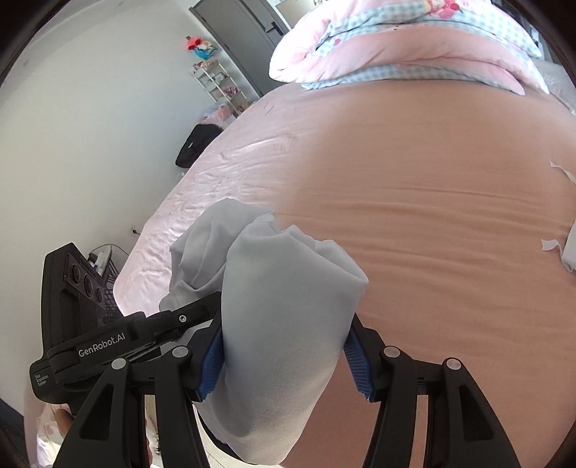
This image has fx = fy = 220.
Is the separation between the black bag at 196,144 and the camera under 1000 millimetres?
no
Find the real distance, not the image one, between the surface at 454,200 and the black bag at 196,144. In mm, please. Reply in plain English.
I'd say 2073 millimetres.
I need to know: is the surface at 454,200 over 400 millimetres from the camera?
no
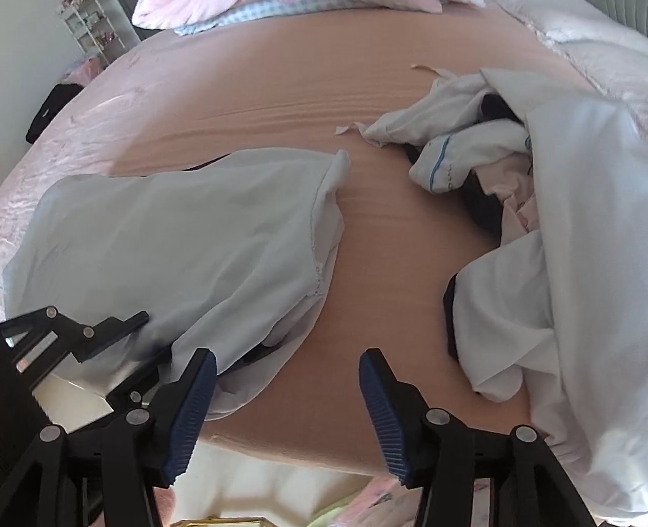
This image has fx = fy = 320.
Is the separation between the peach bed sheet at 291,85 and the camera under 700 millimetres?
yes
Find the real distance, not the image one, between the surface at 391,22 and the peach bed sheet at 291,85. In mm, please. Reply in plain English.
I'd say 329 millimetres.
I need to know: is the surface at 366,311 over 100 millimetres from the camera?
yes
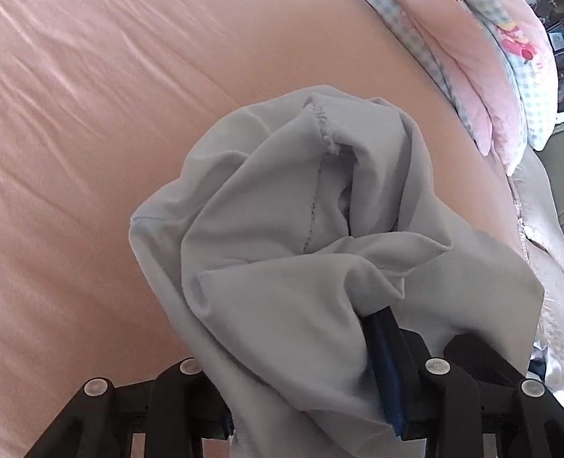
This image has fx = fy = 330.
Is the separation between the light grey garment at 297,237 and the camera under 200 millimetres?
yes
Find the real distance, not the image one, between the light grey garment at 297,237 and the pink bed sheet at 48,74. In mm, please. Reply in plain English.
I'd say 222 millimetres.
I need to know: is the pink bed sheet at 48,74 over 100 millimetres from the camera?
yes
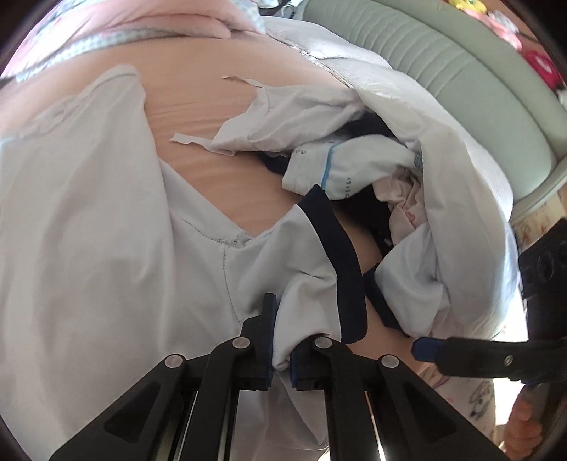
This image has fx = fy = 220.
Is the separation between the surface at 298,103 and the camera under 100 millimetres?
no
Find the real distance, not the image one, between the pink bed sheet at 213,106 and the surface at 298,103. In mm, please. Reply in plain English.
I'd say 122 millimetres.
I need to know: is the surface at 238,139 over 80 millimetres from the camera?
yes
